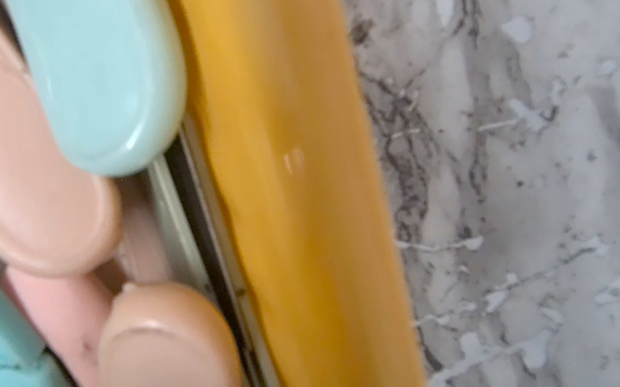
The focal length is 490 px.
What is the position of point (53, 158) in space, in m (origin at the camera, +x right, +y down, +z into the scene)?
(-0.038, -0.005, 0.066)

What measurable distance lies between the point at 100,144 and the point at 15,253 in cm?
2.3

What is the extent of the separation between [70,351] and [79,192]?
0.032m

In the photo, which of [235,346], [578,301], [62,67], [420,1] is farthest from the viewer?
[578,301]

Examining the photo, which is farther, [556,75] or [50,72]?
[556,75]

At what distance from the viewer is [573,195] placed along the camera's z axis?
0.485ft

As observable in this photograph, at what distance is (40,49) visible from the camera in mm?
61

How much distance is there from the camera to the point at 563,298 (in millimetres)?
152

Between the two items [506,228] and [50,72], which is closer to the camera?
[50,72]

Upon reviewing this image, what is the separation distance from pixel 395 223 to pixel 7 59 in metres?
0.096

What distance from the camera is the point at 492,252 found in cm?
14.2

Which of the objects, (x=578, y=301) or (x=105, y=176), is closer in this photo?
(x=105, y=176)

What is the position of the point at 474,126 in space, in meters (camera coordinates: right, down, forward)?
(0.036, -0.015, 0.134)

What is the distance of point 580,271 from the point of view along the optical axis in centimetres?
15.2

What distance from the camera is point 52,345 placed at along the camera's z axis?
0.266 ft

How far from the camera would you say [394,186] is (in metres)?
0.129

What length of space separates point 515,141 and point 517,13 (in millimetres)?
28

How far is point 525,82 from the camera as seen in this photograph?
0.137 metres

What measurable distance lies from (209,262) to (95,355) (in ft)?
0.093

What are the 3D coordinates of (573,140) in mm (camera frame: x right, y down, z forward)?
(61, -12, 145)

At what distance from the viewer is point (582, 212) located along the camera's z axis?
150 mm

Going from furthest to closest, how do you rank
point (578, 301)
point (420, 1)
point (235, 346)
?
point (578, 301) → point (420, 1) → point (235, 346)

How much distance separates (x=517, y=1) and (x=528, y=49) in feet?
0.035
